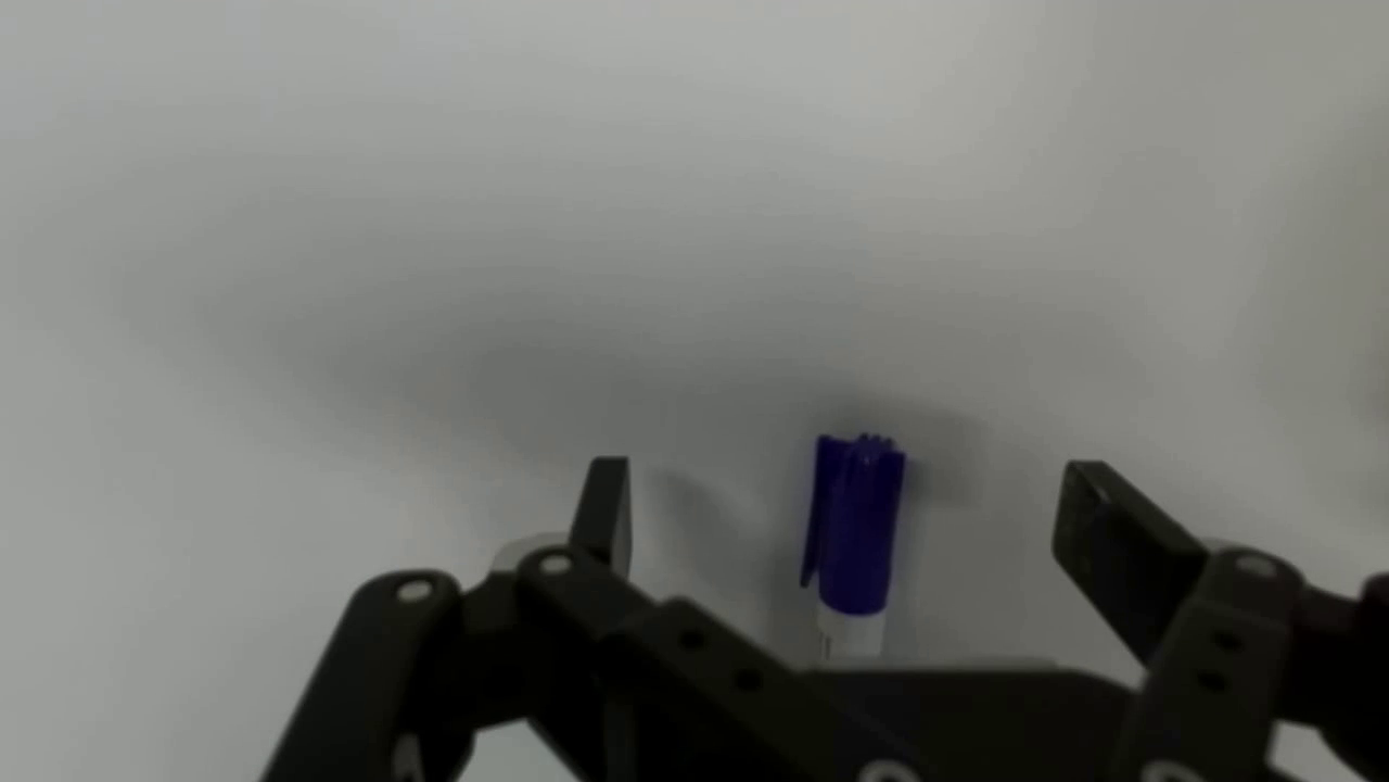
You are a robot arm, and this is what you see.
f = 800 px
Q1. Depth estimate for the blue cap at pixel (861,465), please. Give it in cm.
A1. 16.5 centimeters

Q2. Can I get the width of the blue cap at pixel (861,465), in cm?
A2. 1.8 centimeters

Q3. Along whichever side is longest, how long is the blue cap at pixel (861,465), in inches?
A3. 1.6 inches

